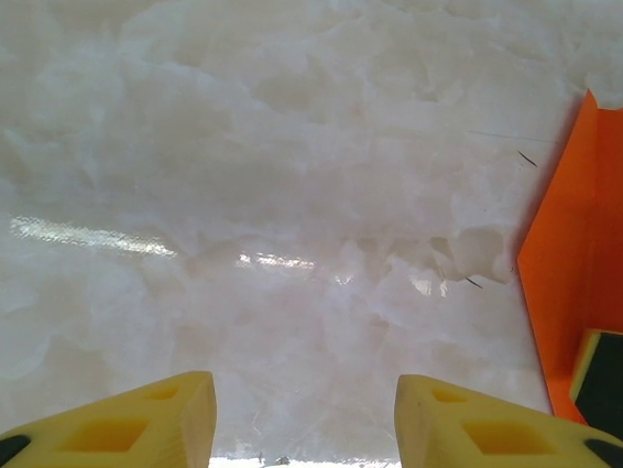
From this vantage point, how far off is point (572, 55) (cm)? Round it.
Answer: 22 centimeters
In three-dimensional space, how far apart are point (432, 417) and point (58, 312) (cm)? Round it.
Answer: 15 centimeters
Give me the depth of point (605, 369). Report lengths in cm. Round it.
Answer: 17 centimeters
